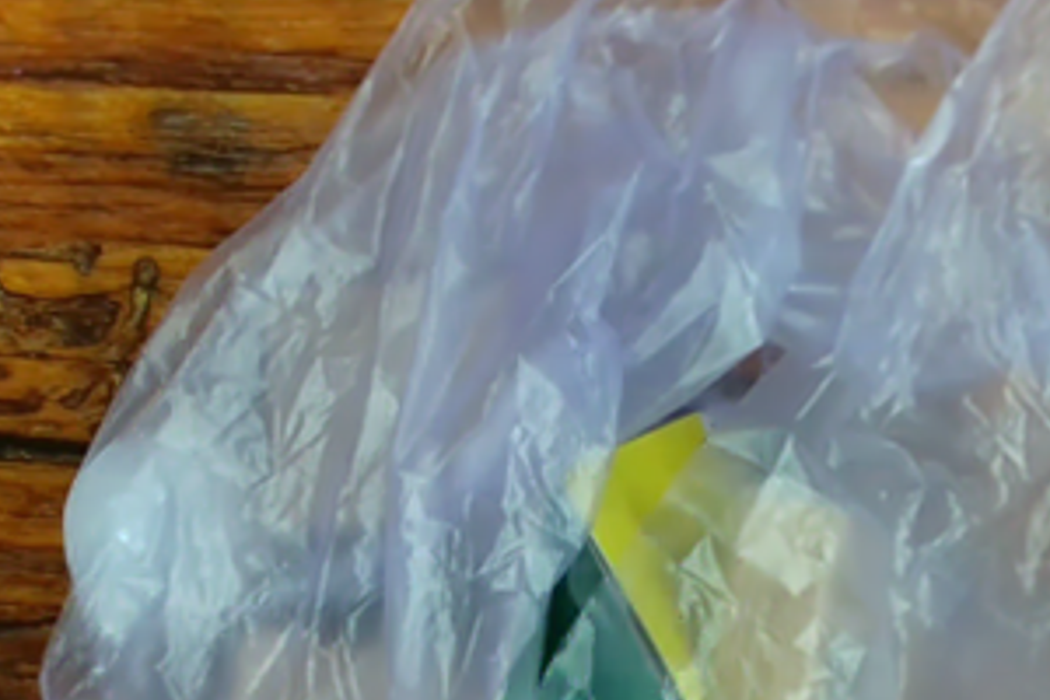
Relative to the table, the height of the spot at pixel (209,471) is 2.9 in.
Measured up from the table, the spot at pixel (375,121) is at 3.0 in.
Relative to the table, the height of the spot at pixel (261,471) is 3.1 in.
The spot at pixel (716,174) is 3.9 in above the table.
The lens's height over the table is 17.4 in.
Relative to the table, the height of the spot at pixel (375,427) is 3.8 in.
